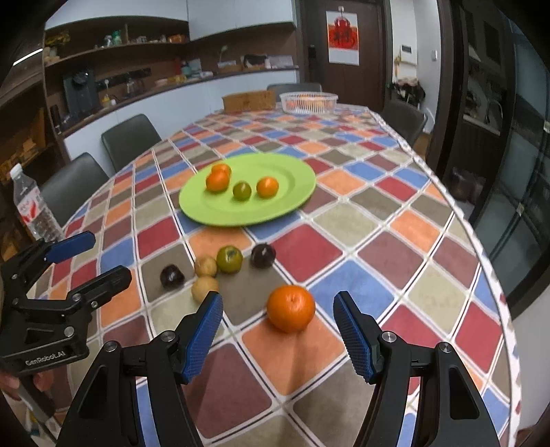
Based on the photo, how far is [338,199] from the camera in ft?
0.998

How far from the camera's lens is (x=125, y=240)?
273 millimetres

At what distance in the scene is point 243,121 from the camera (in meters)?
0.722

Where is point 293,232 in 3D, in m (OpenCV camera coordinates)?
(0.019, -0.006, 0.260)

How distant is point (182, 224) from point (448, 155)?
2.069 m

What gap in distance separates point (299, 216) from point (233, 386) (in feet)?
0.708

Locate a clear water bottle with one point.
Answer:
(33, 206)

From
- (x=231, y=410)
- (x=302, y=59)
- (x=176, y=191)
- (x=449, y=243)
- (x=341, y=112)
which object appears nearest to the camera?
(x=231, y=410)

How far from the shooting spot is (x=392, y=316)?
17.0cm

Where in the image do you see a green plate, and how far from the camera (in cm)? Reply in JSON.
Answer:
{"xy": [292, 192], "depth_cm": 30.0}

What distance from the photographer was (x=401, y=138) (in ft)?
1.705

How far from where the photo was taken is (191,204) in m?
0.295

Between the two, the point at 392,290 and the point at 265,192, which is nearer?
the point at 392,290

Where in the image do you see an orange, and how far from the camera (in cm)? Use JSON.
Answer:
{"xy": [290, 308], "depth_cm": 15.5}

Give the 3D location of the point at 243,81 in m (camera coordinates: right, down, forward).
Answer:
(-0.330, -1.457, 1.582)

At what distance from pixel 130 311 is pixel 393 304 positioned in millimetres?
280

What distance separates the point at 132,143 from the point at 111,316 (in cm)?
113.3

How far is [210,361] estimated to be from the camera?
0.151 m

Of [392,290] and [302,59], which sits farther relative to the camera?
[302,59]

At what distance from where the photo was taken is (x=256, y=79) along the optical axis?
5.131 ft
